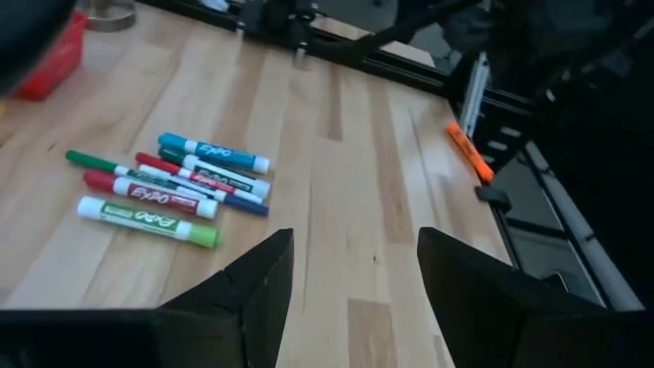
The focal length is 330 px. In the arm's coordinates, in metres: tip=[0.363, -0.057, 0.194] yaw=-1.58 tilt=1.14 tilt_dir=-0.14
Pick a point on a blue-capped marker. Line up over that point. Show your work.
Blue-capped marker: pixel (217, 153)
Going straight down, the gripper lands: below the picture
Offset right in the picture ≈ -0.090 m
Offset up in the picture ≈ 0.217 m
Picture right, in the arm's axes = (cos(yaw), sin(yaw)) = (cos(-1.58), sin(-1.58)) = (-0.009, -1.000)
Picture up, in the arm's axes = (-sin(yaw), cos(yaw)) = (1.000, -0.009)
Move = offset right × picture right + offset up × picture up = -0.090 × (-0.009, -1.000) + 0.217 × (1.000, -0.009) = (0.218, 0.088) m
Target = tip + move = (0.363, -0.057) + (0.218, 0.088) = (0.581, 0.031) m
Distance to move = √(0.218² + 0.088²) = 0.235 m
Lined up to begin with (within 0.02 m)? 0.235 ≥ 0.02, so no
